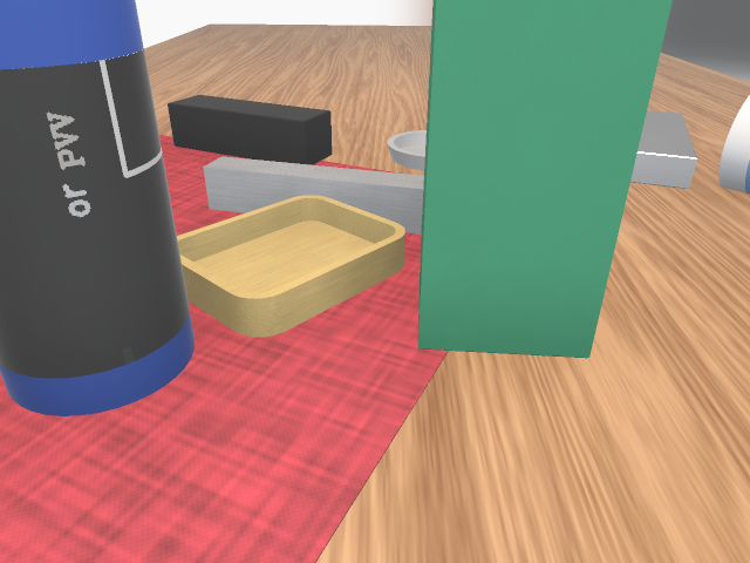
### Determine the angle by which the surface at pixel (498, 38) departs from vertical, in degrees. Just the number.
0

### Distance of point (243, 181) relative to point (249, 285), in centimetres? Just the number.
9.3

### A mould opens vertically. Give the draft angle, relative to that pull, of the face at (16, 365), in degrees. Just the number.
1

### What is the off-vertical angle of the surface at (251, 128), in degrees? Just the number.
0

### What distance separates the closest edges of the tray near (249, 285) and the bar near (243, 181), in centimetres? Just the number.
0.4

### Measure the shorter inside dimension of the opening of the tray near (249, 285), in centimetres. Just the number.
6.5

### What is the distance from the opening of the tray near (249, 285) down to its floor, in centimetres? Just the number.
1.3

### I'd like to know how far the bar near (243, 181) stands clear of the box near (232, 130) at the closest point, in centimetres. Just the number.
6.3

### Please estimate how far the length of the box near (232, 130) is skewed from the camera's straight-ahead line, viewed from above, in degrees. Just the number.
65

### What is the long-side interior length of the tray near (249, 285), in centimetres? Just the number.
8.4

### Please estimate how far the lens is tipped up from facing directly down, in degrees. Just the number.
61

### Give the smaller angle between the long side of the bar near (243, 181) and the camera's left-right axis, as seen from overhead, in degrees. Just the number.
15

